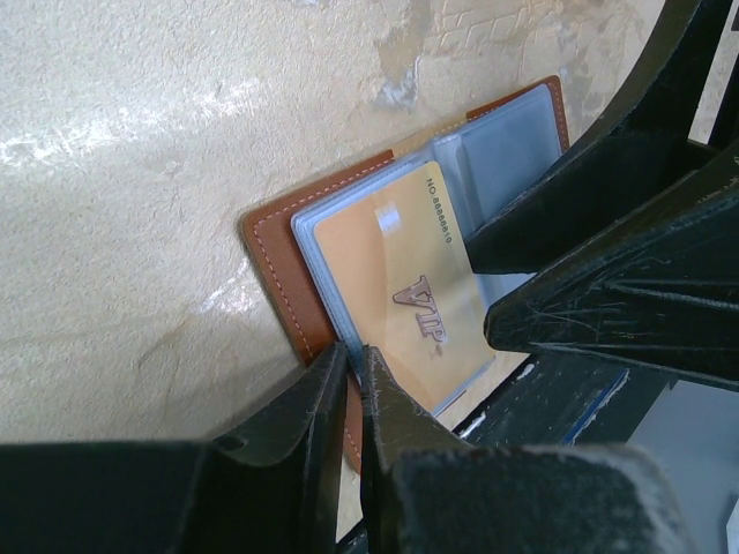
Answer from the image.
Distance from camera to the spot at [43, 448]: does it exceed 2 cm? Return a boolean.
True
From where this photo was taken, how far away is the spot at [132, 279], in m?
It's roughly 0.113 m from the lens.
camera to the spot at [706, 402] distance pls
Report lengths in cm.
Close to 39.7 cm.
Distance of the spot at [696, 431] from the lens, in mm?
It's about 389 mm away.
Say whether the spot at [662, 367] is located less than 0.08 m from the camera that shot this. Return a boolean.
False
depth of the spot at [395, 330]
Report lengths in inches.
Somewhere near 6.1 in.
